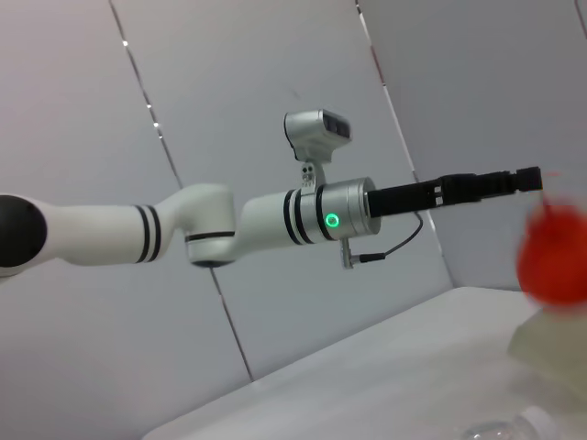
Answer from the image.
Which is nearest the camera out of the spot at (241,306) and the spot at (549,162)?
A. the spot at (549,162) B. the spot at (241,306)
A. the spot at (549,162)
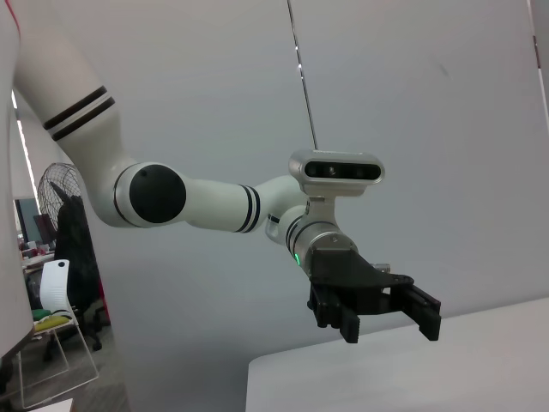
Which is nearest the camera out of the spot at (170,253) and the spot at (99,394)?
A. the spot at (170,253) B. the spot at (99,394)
A. the spot at (170,253)
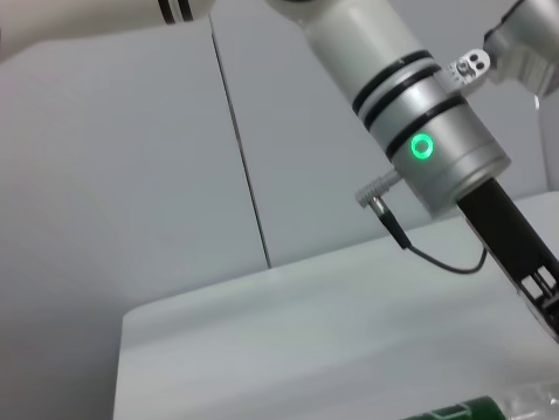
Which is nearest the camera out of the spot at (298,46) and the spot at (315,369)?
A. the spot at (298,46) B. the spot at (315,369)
B. the spot at (315,369)
